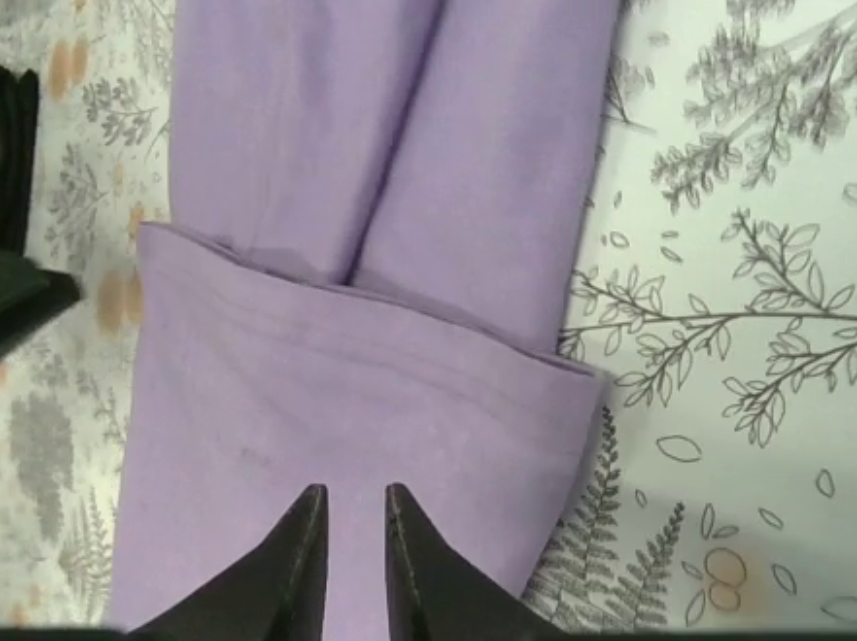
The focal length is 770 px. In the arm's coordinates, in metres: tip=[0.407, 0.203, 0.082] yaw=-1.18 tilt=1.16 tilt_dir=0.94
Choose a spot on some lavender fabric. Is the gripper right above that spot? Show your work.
Lavender fabric: at (329, 166)
Where the gripper would land: (565, 483)
Gap right in the image ≈ -0.095 m
Gap up in the image ≈ 0.106 m
Image right, in the arm's axes = (cos(yaw), sin(yaw)) = (cos(-1.18), sin(-1.18)) = (0.381, -0.925)
Image up, in the arm's axes = (-sin(yaw), cos(yaw)) = (0.925, 0.381)
Move = gap right × image right + gap up × image up = -0.095 × (0.381, -0.925) + 0.106 × (0.925, 0.381) = (0.062, 0.128) m
Target = tip + move = (0.407, 0.203) + (0.062, 0.128) = (0.469, 0.331) m
Length of the move = √(0.062² + 0.128²) = 0.142 m
Lined up (within 0.02 m)? 0.142 ≥ 0.02, so no
